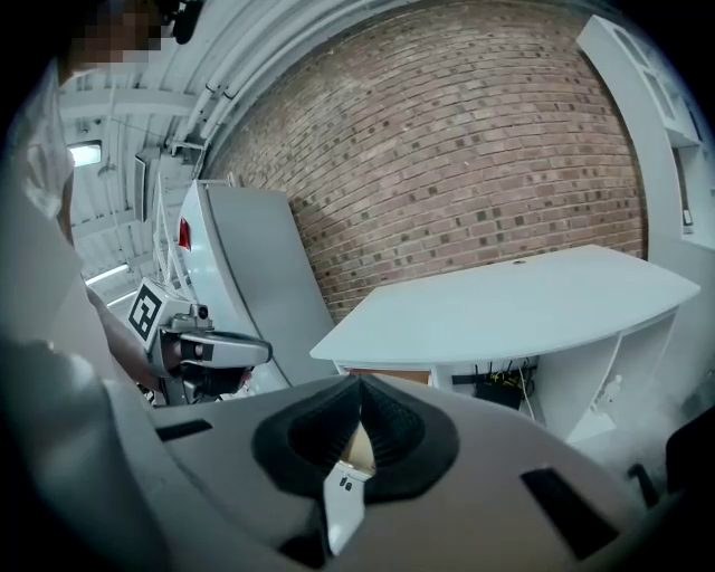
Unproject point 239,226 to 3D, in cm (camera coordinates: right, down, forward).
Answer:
(-56.5, -29.3, 67.0)

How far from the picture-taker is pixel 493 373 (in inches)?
31.19

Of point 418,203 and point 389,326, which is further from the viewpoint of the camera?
point 418,203

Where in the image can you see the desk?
[525, 302]

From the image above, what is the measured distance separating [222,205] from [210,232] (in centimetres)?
16.3

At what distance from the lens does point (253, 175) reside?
43.30 inches

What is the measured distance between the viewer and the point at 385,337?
1.488ft

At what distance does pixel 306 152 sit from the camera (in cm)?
87.4

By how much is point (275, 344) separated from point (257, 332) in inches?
4.41

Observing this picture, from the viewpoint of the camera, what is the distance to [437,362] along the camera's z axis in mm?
312

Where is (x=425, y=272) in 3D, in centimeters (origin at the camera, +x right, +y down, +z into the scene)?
(34.8, -8.6, 85.7)

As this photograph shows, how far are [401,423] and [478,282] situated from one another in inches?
26.84

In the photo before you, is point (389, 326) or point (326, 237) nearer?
point (389, 326)

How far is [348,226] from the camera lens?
94.3 centimetres

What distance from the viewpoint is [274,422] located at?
1.96 inches

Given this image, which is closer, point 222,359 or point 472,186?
point 222,359

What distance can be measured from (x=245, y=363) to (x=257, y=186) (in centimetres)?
149.1

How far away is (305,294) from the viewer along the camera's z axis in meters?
0.99
